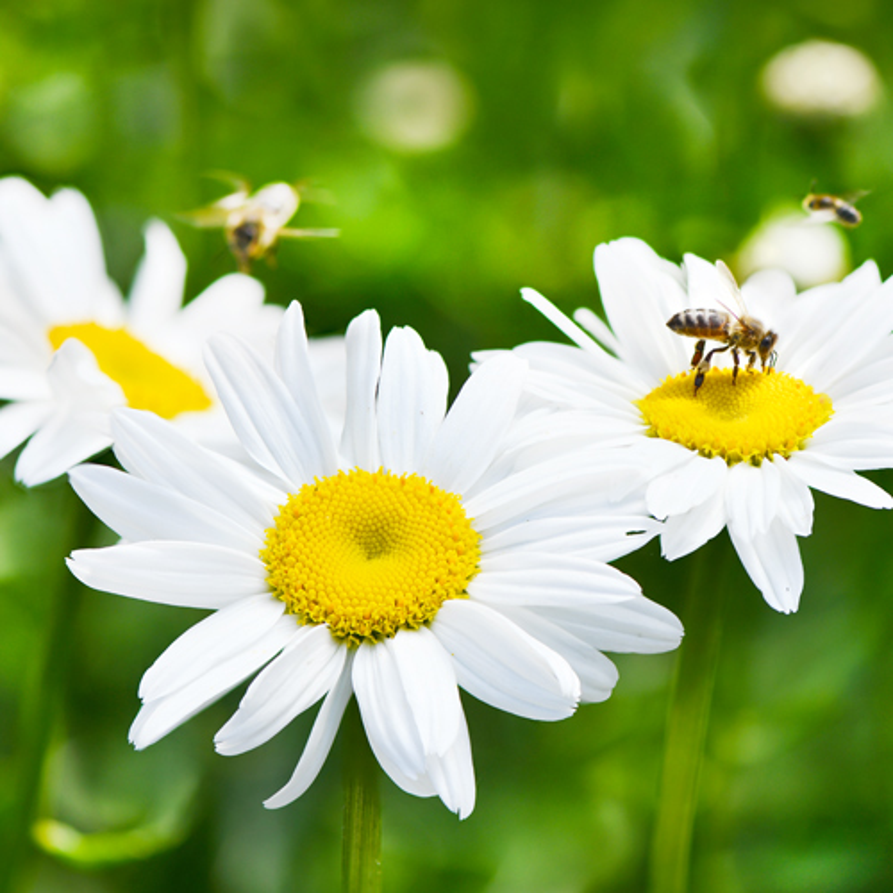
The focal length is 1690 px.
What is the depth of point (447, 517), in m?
0.168
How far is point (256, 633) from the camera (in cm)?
15.5
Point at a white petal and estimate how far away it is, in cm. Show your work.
Location: (172, 572)
Edges: (68, 567), (265, 579)
Apparent span = sqrt((265 - 68)**2 + (579 - 567)**2) = 197 px
Real span ~ 1.8 cm
Distance = focal length * real span / apparent span = 1690 * 1.8 / 197 = 15.4 cm
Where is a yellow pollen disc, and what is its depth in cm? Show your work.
Location: (370, 552)
Edges: (263, 559), (479, 545)
Apparent span = sqrt((479 - 263)**2 + (559 - 545)**2) = 216 px
Real span ~ 2.1 cm
Distance = focal length * real span / apparent span = 1690 * 2.1 / 216 = 16.4 cm
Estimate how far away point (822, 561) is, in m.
0.274
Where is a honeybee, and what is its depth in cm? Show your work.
Location: (256, 218)
Edges: (181, 216), (340, 231)
Apparent span = sqrt((340 - 181)**2 + (231 - 216)**2) = 160 px
Real span ~ 2.1 cm
Distance = focal length * real span / apparent span = 1690 * 2.1 / 160 = 22.2 cm
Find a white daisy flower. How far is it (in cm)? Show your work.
Location: (370, 556)
Edges: (75, 486), (676, 620)
Apparent span = sqrt((676 - 75)**2 + (620 - 486)**2) = 616 px
Real span ~ 5.8 cm
Distance = focal length * real span / apparent span = 1690 * 5.8 / 616 = 15.9 cm
